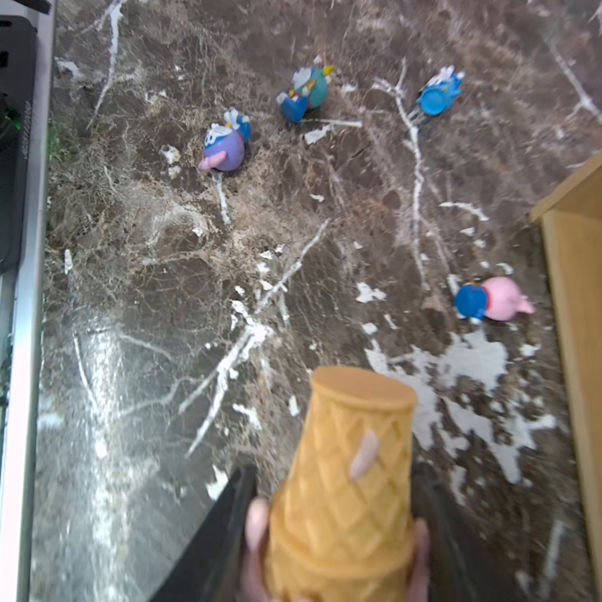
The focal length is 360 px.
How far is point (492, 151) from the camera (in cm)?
33.9
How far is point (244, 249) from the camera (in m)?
0.26
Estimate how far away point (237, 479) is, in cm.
8.8
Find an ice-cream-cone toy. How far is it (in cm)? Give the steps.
Pixel: (339, 553)
Edge pixels: (284, 481), (410, 488)
Size in pixels = √((410 − 284)² + (488 − 481)²) = 126 px
Physical size ≈ 2.3 cm
Depth = focal length × physical size ÷ size in pixels = 360 × 2.3 ÷ 126 = 6.6 cm
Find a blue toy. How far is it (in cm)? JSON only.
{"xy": [440, 92], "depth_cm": 32.1}
